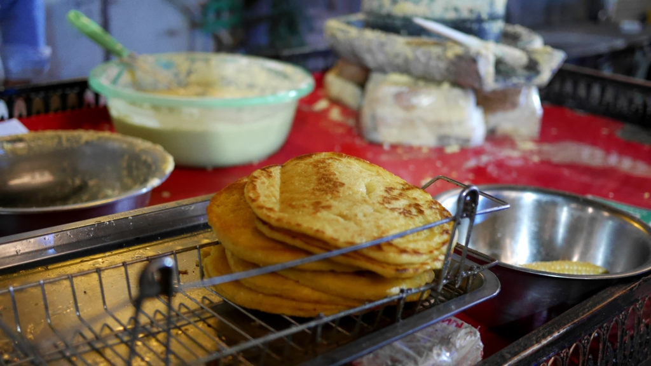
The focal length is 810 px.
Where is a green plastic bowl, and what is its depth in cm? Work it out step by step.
Position in the image: (213, 115)
Edges: (90, 86), (295, 109)
Apparent size = √((295 - 90)² + (109 - 86)²) = 206 px
True size ≈ 27.1 cm
Distance = focal length × true size / apparent size = 810 × 27.1 / 206 = 106.6 cm
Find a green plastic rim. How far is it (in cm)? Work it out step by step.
Position in the image: (199, 101)
Edges: (88, 84), (313, 86)
Apparent size = √((313 - 88)² + (86 - 84)²) = 225 px
True size ≈ 29.0 cm
Distance = focal length × true size / apparent size = 810 × 29.0 / 225 = 104.4 cm
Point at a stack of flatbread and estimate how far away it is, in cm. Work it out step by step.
Position in the image: (321, 227)
Edges: (219, 238), (450, 230)
Apparent size = √((450 - 219)² + (238 - 230)²) = 231 px
True size ≈ 17.3 cm
Distance = focal length × true size / apparent size = 810 × 17.3 / 231 = 60.7 cm
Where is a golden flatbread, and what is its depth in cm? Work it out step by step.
Position in the image: (348, 205)
Edges: (248, 178), (450, 232)
Apparent size = √((450 - 248)² + (232 - 178)²) = 209 px
True size ≈ 16.1 cm
Distance = focal length × true size / apparent size = 810 × 16.1 / 209 = 62.4 cm
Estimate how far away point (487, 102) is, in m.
1.31
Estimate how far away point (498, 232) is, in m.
0.85
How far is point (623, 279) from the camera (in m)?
0.70
